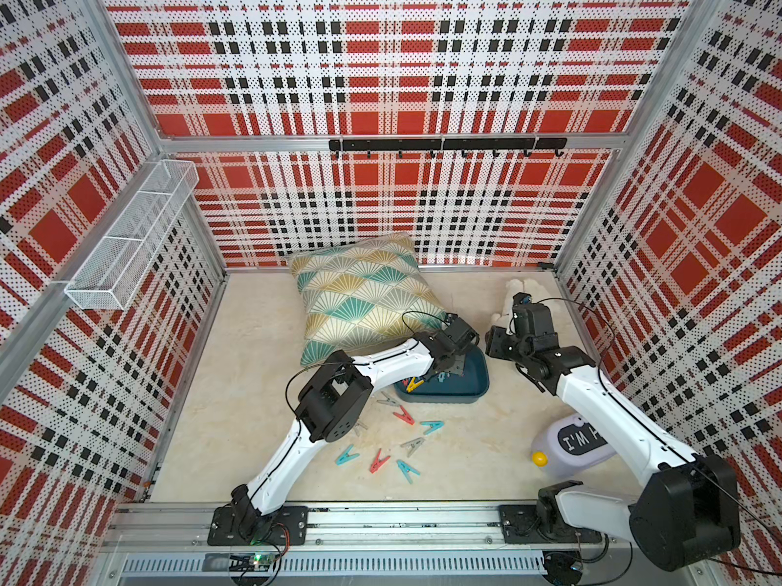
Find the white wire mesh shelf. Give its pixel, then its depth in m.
(113, 274), 0.706 m
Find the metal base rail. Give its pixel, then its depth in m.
(353, 545), 0.740 m
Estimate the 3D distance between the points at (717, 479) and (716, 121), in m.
0.70
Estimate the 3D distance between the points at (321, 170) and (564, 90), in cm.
62.9
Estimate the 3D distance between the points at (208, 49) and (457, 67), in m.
0.54
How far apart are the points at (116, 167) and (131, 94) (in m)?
0.17
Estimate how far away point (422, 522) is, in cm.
76.4
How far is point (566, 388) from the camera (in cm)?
56.0
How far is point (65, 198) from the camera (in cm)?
65.6
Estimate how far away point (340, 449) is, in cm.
85.9
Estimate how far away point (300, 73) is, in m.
0.81
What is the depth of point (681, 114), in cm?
78.9
